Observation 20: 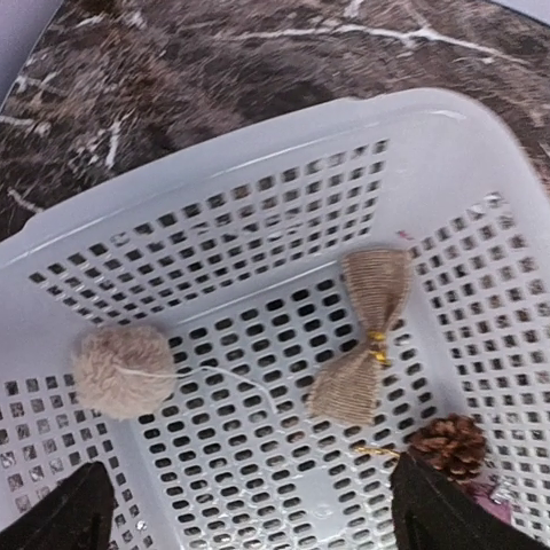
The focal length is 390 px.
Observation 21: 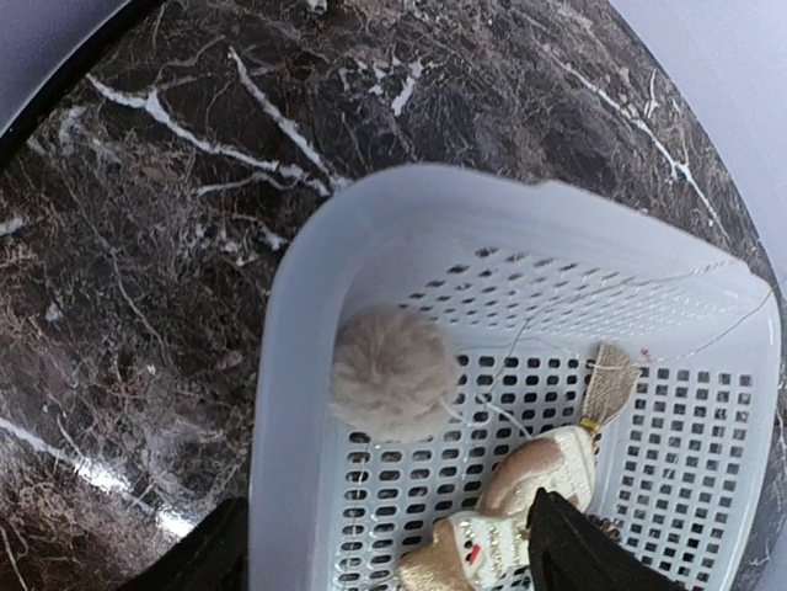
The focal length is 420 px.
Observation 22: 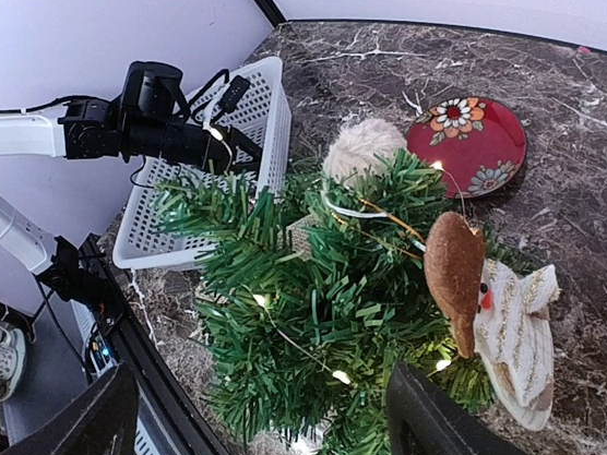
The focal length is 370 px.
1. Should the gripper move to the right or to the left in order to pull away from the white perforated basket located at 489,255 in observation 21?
left
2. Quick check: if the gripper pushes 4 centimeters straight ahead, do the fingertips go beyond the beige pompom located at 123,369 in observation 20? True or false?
false
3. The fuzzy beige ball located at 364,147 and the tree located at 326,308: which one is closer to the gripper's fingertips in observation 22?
the tree
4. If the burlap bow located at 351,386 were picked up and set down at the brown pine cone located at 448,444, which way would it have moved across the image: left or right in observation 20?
right
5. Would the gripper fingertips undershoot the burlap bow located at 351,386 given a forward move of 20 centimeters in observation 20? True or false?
false
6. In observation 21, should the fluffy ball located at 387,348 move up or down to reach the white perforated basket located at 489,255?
up
